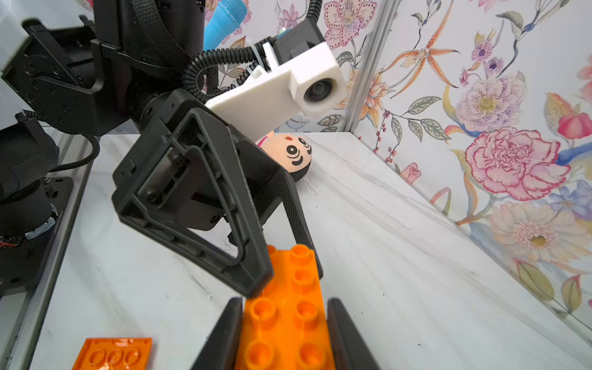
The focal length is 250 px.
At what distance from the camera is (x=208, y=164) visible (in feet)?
0.347

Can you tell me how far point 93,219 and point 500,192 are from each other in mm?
740

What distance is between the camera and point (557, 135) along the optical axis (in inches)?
17.61

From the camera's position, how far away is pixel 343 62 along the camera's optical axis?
2.518 ft

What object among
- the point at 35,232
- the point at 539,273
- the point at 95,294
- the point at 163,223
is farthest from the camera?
the point at 539,273

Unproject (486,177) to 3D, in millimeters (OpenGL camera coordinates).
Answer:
(397, 17, -545)

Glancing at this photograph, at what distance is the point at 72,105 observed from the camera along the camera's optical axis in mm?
158

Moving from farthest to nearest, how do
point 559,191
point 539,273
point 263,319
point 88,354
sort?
point 539,273 > point 559,191 > point 88,354 > point 263,319

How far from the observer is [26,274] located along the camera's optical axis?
0.284 m

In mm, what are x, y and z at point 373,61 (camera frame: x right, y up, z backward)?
(239, 362, -783)

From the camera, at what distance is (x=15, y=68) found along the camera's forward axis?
146 millimetres

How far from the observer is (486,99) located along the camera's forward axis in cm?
53.7

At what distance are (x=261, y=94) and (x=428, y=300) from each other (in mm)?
407

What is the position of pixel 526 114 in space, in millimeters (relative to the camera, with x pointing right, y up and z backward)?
(425, 123, -480)

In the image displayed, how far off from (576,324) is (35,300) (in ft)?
2.599

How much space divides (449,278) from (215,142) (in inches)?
19.12

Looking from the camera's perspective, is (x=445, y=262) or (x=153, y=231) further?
(x=445, y=262)

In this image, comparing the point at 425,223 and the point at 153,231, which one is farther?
the point at 425,223

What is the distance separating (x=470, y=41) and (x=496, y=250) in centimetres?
41.8

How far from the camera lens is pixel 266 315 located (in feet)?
0.285

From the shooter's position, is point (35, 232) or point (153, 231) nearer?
point (153, 231)

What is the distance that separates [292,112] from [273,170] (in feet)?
0.124

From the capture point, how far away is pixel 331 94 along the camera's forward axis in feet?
0.478
